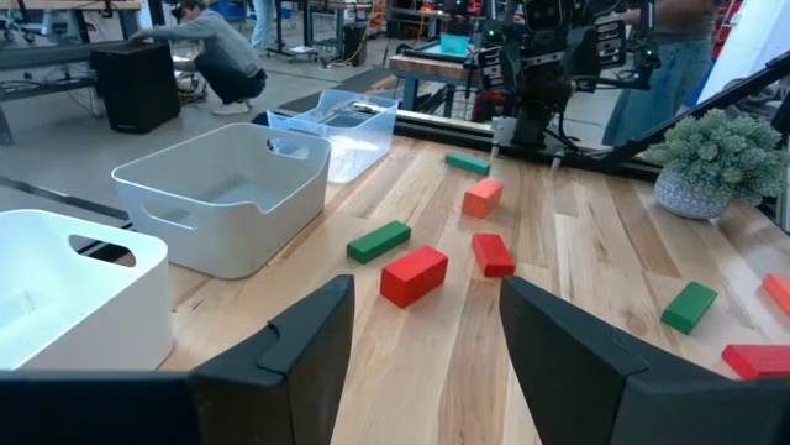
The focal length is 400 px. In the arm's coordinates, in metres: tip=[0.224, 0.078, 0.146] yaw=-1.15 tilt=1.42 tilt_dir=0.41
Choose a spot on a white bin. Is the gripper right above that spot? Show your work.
White bin: pixel (204, 215)
Going straight down, the gripper lands: below the image
Offset right in the image ≈ -0.159 m
Offset up in the image ≈ 0.197 m
Image right, in the arm's axes = (cos(yaw), sin(yaw)) = (cos(-1.15), sin(-1.15)) = (0.408, -0.913)
Image up, in the arm's axes = (-sin(yaw), cos(yaw)) = (0.913, 0.408)
Move = offset right × image right + offset up × image up = -0.159 × (0.408, -0.913) + 0.197 × (0.913, 0.408) = (0.115, 0.226) m
New position = tip + move = (0.224, 0.078) + (0.115, 0.226) = (0.339, 0.304) m
Length of the move = √(0.115² + 0.226²) = 0.254 m
Lined up (within 0.02 m)? 0.254 ≥ 0.02, so no
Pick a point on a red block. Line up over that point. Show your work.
Red block: pixel (415, 272)
Going straight down, the gripper lands: below the image
Offset right in the image ≈ 0.015 m
Offset up in the image ≈ 0.199 m
Image right, in the arm's axes = (cos(yaw), sin(yaw)) = (cos(-1.15), sin(-1.15)) = (0.408, -0.913)
Image up, in the arm's axes = (-sin(yaw), cos(yaw)) = (0.913, 0.408)
Move = offset right × image right + offset up × image up = 0.015 × (0.408, -0.913) + 0.199 × (0.913, 0.408) = (0.188, 0.067) m
New position = tip + move = (0.224, 0.078) + (0.188, 0.067) = (0.412, 0.145) m
Length of the move = √(0.188² + 0.067²) = 0.200 m
Lined up to begin with (within 0.02 m)? 0.200 ≥ 0.02, so no
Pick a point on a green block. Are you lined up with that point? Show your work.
Green block: pixel (689, 304)
Going straight down, the gripper lands: below the image
Offset right in the image ≈ 0.272 m
Offset up in the image ≈ 0.201 m
Image right, in the arm's axes = (cos(yaw), sin(yaw)) = (cos(-1.15), sin(-1.15)) = (0.408, -0.913)
Image up, in the arm's axes = (-sin(yaw), cos(yaw)) = (0.913, 0.408)
Move = offset right × image right + offset up × image up = 0.272 × (0.408, -0.913) + 0.201 × (0.913, 0.408) = (0.294, -0.166) m
New position = tip + move = (0.224, 0.078) + (0.294, -0.166) = (0.518, -0.088) m
Length of the move = √(0.294² + (-0.166)²) = 0.338 m
Lined up (within 0.02 m)? 0.338 ≥ 0.02, so no
